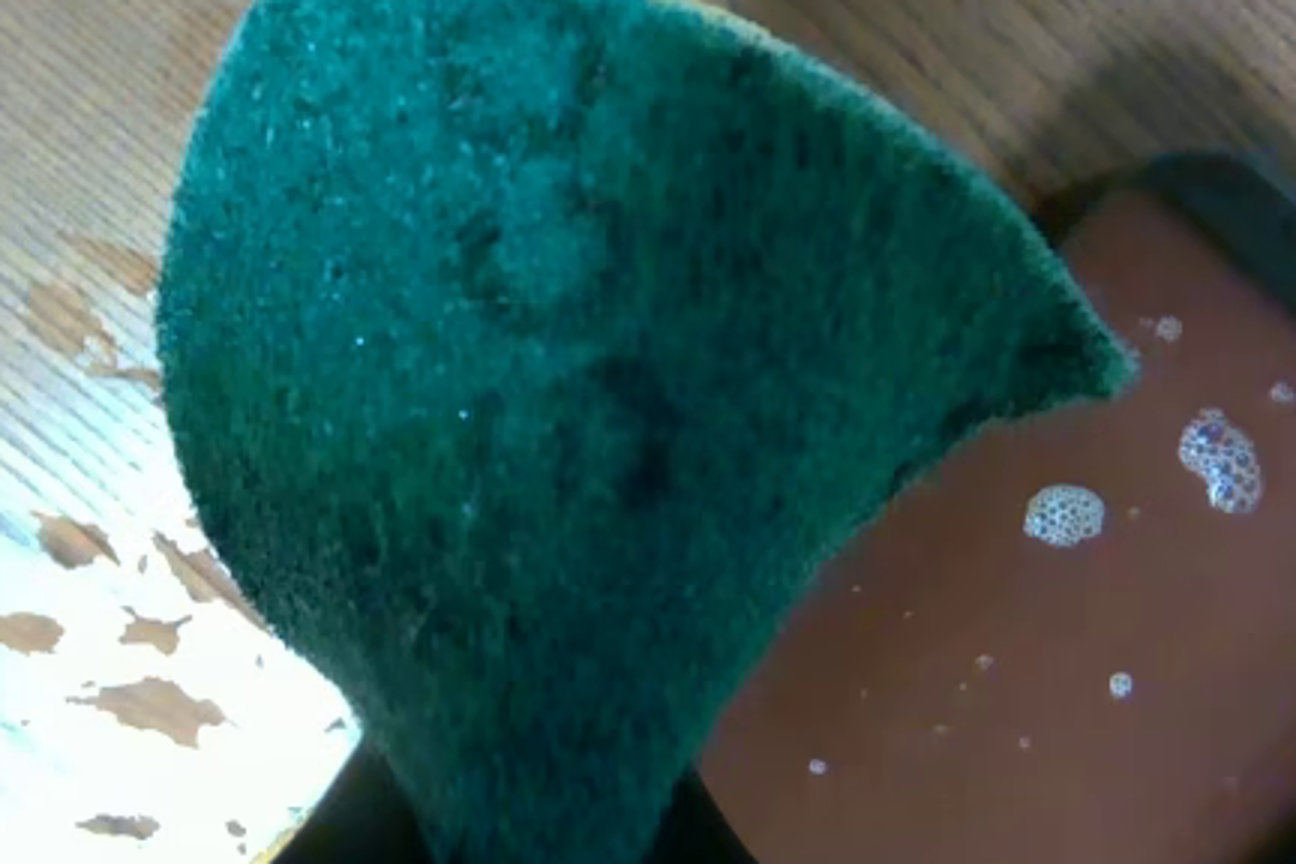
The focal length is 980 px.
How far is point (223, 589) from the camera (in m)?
0.29
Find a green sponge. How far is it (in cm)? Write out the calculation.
Location: (601, 301)
Edges: (259, 605), (808, 60)
Span in pixels = √((808 - 259)² + (605 - 60)²) = 774 px
True span ≈ 5.5 cm
Depth = focal length × true span / span in pixels = 980 × 5.5 / 774 = 7.0 cm
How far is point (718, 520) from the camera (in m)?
0.07
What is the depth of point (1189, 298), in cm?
25.7
